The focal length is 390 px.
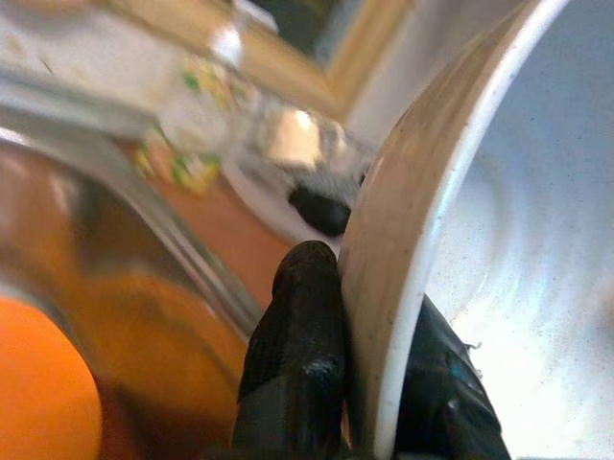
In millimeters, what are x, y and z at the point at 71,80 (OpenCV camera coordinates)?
(-242, -154, 395)

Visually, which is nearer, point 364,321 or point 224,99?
point 364,321

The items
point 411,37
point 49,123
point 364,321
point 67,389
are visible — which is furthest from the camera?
point 411,37

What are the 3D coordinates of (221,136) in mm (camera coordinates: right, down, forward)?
(-87, -95, 390)

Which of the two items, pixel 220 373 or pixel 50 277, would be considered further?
pixel 50 277

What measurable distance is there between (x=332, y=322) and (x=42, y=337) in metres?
0.348

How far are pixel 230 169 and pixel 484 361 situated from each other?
39.6 cm

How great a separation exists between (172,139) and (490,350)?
1.089 feet

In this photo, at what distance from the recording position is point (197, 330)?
10.36 inches

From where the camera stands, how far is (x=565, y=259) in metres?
0.136

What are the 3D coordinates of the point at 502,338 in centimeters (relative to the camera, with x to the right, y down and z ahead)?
(7.1, 4.0, 14.1)

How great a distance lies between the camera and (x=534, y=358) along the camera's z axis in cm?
14.2

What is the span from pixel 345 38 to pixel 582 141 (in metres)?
0.684

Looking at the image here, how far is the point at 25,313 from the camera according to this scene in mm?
328

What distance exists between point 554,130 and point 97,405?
1.112 feet

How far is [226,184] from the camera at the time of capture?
46.5 cm

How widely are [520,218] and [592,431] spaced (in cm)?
8.3

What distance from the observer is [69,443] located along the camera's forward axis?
10.39 inches

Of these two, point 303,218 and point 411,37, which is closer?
point 303,218

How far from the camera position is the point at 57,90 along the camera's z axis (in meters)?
0.379

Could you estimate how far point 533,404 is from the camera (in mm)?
140

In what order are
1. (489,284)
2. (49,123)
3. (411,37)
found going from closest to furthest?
1. (489,284)
2. (49,123)
3. (411,37)

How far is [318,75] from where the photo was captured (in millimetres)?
721
